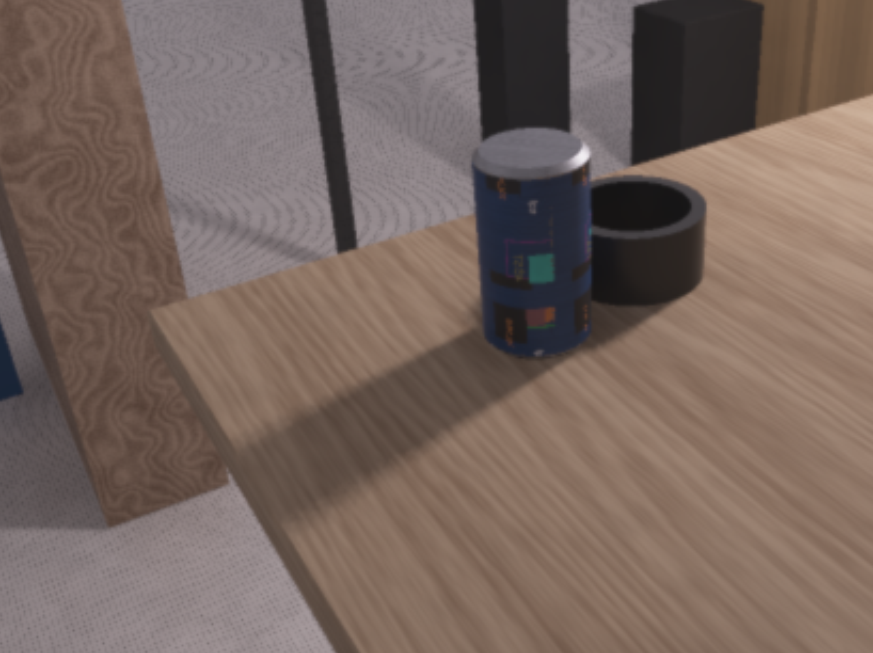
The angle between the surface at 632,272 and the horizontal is 90 deg.
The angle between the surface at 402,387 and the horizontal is 0 deg.
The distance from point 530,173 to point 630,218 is 188 millimeters.
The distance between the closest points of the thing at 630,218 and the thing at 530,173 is 18 millimeters.
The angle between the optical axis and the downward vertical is 59 deg.
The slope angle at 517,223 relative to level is 90 deg.
